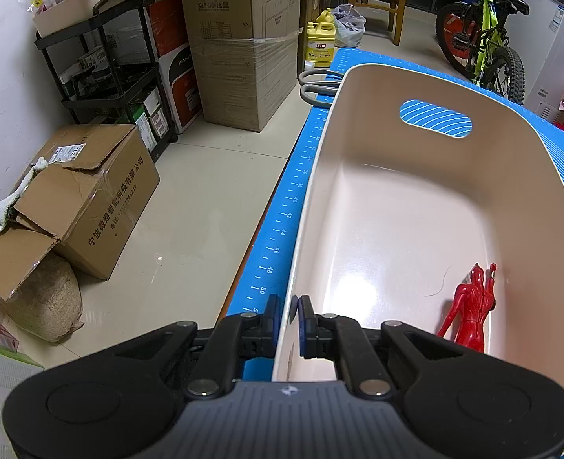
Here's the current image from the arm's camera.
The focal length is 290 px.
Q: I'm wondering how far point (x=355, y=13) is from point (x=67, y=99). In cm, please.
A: Somewhere around 154.8 cm.
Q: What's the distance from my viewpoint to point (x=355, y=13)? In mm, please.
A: It's about 1343 mm away.
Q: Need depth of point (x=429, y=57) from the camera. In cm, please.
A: Looks like 147.4 cm.
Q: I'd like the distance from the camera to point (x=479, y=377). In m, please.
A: Close to 0.053 m.
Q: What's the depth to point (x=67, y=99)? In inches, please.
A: Somewhere near 28.0 in.
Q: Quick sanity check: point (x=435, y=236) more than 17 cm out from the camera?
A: yes
